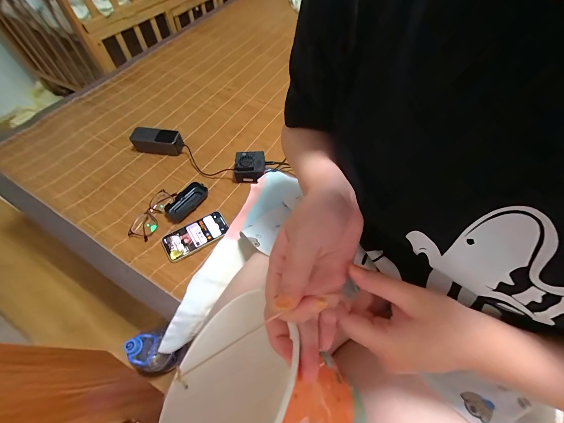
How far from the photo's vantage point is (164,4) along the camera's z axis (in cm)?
105.1

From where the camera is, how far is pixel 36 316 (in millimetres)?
834

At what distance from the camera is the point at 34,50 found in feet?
3.194

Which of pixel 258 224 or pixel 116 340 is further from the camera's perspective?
pixel 116 340

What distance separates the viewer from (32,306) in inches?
33.23

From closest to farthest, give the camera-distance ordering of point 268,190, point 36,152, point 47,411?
point 47,411 → point 268,190 → point 36,152

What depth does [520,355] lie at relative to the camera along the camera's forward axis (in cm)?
20.1

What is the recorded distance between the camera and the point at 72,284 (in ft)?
2.863

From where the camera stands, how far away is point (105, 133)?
759 mm

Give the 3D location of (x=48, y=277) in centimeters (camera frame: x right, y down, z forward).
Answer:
(-84.1, 23.6, 87.8)

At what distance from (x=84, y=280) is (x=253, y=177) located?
0.762m

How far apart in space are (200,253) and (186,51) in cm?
92.2

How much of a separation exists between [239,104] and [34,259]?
3.095 feet

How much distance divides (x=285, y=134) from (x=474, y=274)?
0.296 m

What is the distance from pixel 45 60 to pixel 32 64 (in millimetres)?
90

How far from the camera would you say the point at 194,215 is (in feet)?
1.974

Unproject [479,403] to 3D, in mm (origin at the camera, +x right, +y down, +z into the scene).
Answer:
(230, 224, 284)

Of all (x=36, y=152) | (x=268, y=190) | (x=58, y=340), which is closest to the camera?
(x=268, y=190)

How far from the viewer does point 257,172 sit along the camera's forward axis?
62.9 cm

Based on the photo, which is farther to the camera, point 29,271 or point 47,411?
point 29,271

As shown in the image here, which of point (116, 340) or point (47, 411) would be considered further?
point (116, 340)

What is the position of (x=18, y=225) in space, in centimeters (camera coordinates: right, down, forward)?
(-101.7, 5.6, 94.3)

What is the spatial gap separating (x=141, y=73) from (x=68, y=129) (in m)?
0.332
